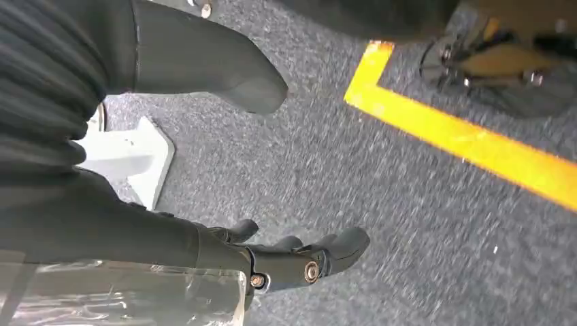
Depth-wise, which is further back, pixel (x=105, y=159) or pixel (x=461, y=202)? Answer: From the camera's viewpoint, the farther of pixel (x=105, y=159) and pixel (x=461, y=202) is pixel (x=105, y=159).
Find the distance between pixel (x=556, y=191) and the camera. Give it in centimeters. Answer: Judging by eye, pixel (x=556, y=191) is 40.1 centimetres from the camera.
Tell me how much more distant pixel (x=373, y=62) is than pixel (x=516, y=109). Give it in centimeters. Answer: Depth-wise, pixel (x=373, y=62) exceeds pixel (x=516, y=109) by 13.6 centimetres.
Distance of pixel (x=323, y=193) from the lens? Give it in centimeters. Answer: From where the picture was taken, pixel (x=323, y=193) is about 62.5 centimetres away.
Could you tell me how far apart pixel (x=105, y=159) and pixel (x=516, y=109) really are? Give it in centimeters. Answer: Measured in 3D, the distance from pixel (x=105, y=159) to pixel (x=516, y=109) is 96.0 centimetres.
